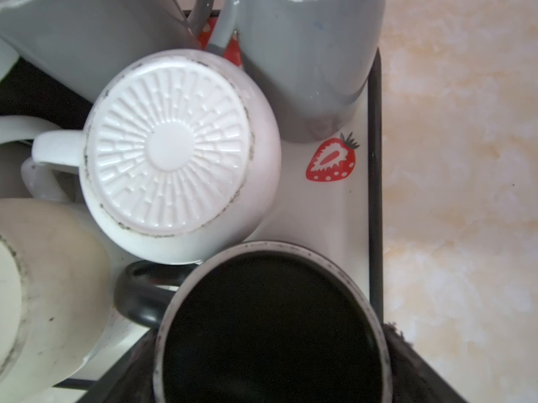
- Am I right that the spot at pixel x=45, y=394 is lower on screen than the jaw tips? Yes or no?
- Yes
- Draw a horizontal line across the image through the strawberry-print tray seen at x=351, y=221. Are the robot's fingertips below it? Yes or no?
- Yes
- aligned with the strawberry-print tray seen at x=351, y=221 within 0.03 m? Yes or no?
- No
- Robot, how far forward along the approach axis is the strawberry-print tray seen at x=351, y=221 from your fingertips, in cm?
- Approximately 9.2 cm
